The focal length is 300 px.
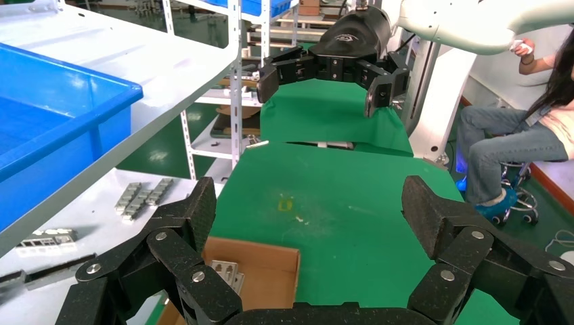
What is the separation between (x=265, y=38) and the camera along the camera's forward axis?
1227 mm

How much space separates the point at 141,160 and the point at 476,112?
7.784ft

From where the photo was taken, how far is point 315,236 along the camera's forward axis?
24.15 inches

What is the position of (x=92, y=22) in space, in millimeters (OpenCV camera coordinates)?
(-455, -335, 679)

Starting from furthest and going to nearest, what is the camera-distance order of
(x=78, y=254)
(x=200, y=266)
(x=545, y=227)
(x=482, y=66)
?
(x=482, y=66), (x=545, y=227), (x=78, y=254), (x=200, y=266)

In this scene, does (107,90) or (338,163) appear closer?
(107,90)

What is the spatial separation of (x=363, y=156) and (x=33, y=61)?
753 mm

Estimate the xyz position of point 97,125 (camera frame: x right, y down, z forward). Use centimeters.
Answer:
(-19.4, -4.1, 29.8)

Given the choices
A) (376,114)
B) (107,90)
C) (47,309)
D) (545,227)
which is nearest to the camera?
(107,90)

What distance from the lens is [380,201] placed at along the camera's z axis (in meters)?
0.715

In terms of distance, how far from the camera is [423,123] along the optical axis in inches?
74.83

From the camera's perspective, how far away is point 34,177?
0.245 metres

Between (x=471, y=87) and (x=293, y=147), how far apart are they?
332.9 cm

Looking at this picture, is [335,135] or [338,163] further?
[335,135]

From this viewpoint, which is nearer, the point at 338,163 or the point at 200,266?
the point at 200,266

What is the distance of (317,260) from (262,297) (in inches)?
5.11

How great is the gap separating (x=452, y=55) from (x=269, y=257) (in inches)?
65.60

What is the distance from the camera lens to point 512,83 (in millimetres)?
2672

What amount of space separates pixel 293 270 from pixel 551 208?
7.732ft

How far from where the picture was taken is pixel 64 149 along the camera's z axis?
10.60 inches

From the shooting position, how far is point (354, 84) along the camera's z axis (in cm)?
143.3

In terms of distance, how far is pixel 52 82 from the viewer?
35.6 cm

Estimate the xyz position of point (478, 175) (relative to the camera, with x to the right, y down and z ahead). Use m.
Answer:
(1.103, 0.055, 1.687)
